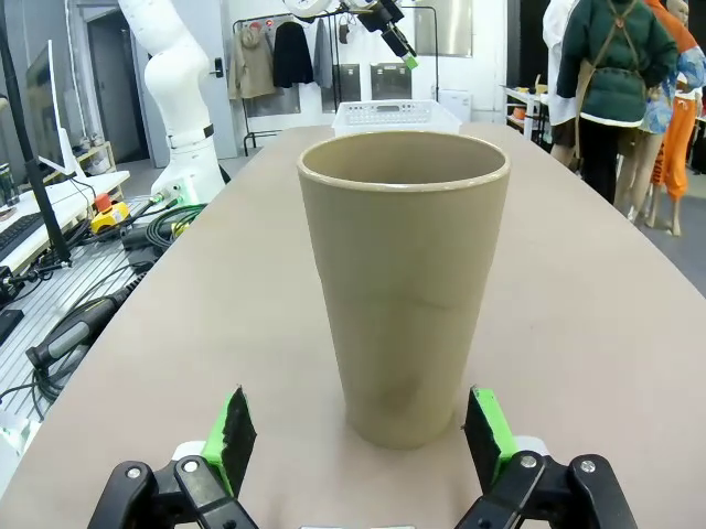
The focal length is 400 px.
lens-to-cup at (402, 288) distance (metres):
0.14
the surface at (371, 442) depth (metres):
0.22
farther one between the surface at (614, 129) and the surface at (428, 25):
surface at (428, 25)
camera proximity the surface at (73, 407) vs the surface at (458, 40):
surface at (73, 407)
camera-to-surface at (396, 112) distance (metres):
0.83
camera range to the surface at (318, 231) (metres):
0.15
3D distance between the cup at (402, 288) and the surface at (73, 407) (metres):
0.27
